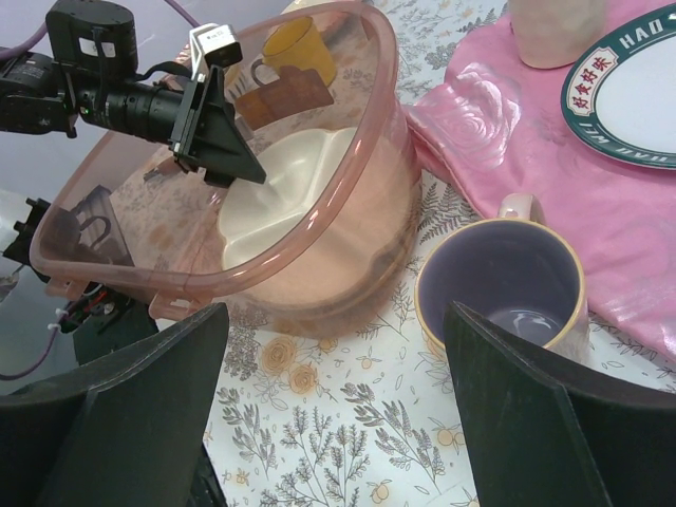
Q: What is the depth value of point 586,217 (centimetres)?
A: 32 centimetres
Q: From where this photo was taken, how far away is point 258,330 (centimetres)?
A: 44 centimetres
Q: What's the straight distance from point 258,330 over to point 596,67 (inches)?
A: 17 inches
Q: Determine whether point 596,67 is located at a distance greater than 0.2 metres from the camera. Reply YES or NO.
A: YES
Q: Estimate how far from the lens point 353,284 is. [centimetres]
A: 36 centimetres
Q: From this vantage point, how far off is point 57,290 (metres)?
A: 0.38 metres
